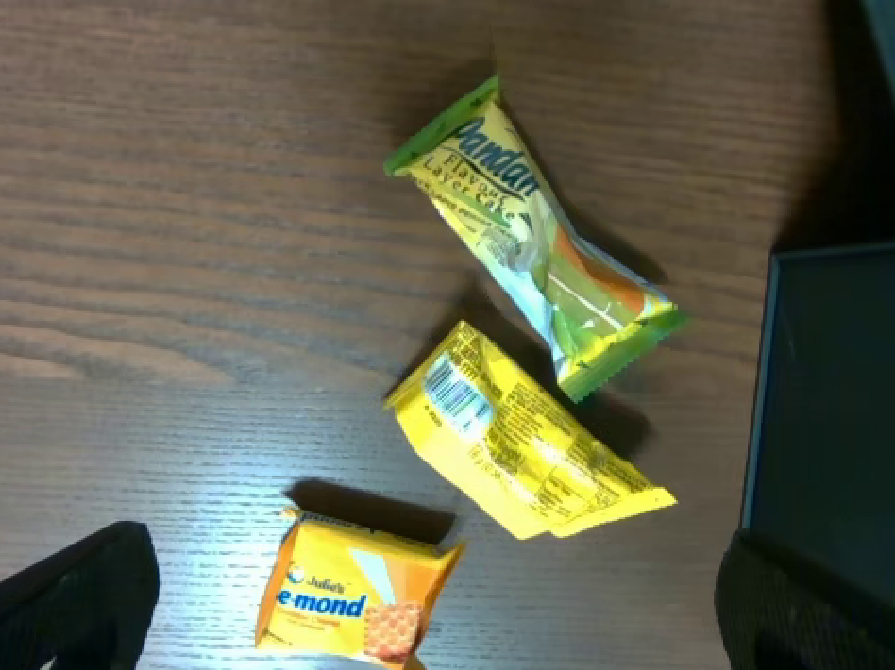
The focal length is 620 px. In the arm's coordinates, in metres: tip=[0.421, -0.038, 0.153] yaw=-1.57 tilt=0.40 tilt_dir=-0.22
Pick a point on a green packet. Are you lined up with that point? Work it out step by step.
Green packet: at (599, 312)
Where the gripper would land: (396, 402)
Error right in the picture ≈ 0.073 m
Error up in the picture ≈ 0.036 m
Picture right, in the arm's axes = (cos(yaw), sin(yaw)) = (cos(-1.57), sin(-1.57)) = (0.001, -1.000)
Picture up, in the arm's axes = (-sin(yaw), cos(yaw)) = (1.000, 0.001)
Move = error right × picture right + error up × picture up = 0.073 × (0.001, -1.000) + 0.036 × (1.000, 0.001) = (0.036, -0.073) m
Target = tip + move = (0.421, -0.038) + (0.036, -0.073) = (0.457, -0.111) m
Distance to move = √(0.036² + (-0.073)²) = 0.081 m
Lined up (within 0.02 m)? 0.081 ≥ 0.02, so no
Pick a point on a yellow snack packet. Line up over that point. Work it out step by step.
Yellow snack packet: at (497, 436)
Where the gripper would land: (396, 402)
Error right in the picture ≈ 0.037 m
Error up in the picture ≈ -0.011 m
Picture right, in the arm's axes = (cos(yaw), sin(yaw)) = (cos(-1.57), sin(-1.57)) = (0.001, -1.000)
Picture up, in the arm's axes = (-sin(yaw), cos(yaw)) = (1.000, 0.001)
Move = error right × picture right + error up × picture up = 0.037 × (0.001, -1.000) + (-0.011) × (1.000, 0.001) = (-0.011, -0.037) m
Target = tip + move = (0.421, -0.038) + (-0.011, -0.037) = (0.410, -0.075) m
Distance to move = √((-0.011)² + (-0.037)²) = 0.039 m
Lined up to begin with (within 0.02 m)? 0.039 ≥ 0.02, so no
